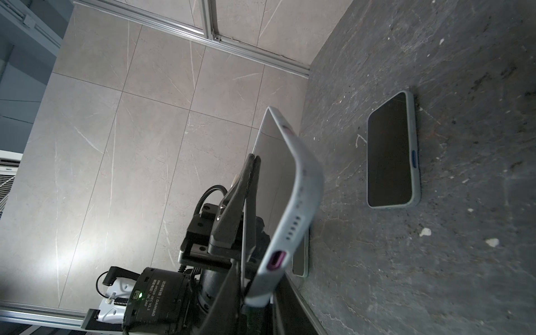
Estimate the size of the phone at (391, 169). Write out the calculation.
Physical span ≈ 14.8 cm
Endpoints: (388, 100), (394, 207)
Span in pixels = √((394 - 388)² + (207 - 100)²) = 107 px
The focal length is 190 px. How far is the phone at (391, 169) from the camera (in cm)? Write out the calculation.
Distance from the camera = focal length · physical span / span in pixels = 190 · 14.8 / 107 = 26.3 cm
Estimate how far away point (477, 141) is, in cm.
17.5
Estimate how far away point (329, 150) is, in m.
0.445
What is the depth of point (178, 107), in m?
0.728
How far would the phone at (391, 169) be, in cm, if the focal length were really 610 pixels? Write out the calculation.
Distance from the camera = focal length · physical span / span in pixels = 610 · 14.8 / 107 = 84.4 cm
